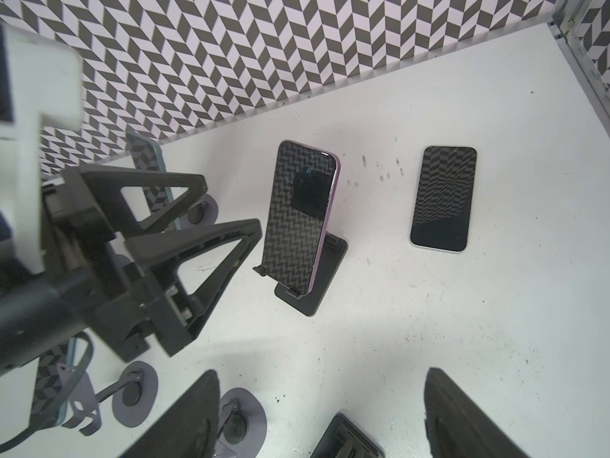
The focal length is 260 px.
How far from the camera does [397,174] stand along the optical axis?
15.70 inches

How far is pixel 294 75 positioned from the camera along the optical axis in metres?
0.48

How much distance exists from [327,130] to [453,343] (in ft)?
1.17

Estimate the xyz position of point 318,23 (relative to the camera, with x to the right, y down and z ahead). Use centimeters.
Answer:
(2.1, -29.9, 40.9)

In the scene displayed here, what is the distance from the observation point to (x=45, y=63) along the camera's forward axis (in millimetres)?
101

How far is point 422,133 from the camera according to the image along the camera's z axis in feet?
1.36

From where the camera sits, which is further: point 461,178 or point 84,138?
point 84,138

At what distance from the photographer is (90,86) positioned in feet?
1.54

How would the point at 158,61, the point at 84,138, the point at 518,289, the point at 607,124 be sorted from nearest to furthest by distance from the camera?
the point at 518,289 → the point at 607,124 → the point at 158,61 → the point at 84,138

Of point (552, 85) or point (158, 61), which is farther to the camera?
point (158, 61)

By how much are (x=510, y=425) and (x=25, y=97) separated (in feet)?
1.43

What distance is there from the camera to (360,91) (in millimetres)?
474

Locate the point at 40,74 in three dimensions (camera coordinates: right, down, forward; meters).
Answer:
(-0.103, -0.056, 0.101)

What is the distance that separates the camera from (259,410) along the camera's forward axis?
0.33 m

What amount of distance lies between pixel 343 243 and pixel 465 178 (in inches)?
7.45

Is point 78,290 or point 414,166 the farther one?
point 414,166

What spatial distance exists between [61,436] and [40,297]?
0.49 metres

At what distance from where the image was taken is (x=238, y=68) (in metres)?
0.46

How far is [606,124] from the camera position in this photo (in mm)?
344

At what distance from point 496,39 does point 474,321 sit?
432mm

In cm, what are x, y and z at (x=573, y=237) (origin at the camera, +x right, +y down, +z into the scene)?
(32.4, 1.0, 30.7)

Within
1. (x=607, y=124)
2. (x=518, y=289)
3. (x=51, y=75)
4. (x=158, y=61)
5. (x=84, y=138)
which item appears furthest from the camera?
(x=84, y=138)

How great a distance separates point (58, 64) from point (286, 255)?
0.22 meters
